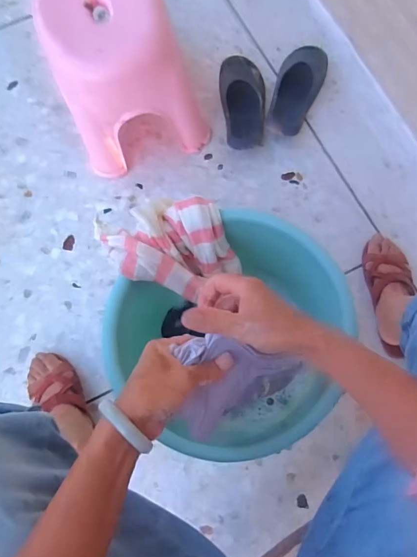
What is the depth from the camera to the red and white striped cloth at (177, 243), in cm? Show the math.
Edge pixels: (102, 244), (217, 208)
Real span across the view ≈ 16.1 cm
Apparent span = sqrt((217 - 102)^2 + (244 - 208)^2) = 121 px
Focal length ≈ 380 px
Distance from the camera = focal length * real span / apparent span = 380 * 16.1 / 121 = 50.6 cm
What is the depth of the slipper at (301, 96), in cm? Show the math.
Edge pixels: (317, 47), (275, 130)
Real span across the view ≈ 20.9 cm
Apparent span = sqrt((317 - 275)^2 + (130 - 47)^2) = 93 px
Distance from the camera = focal length * real span / apparent span = 380 * 20.9 / 93 = 85.4 cm
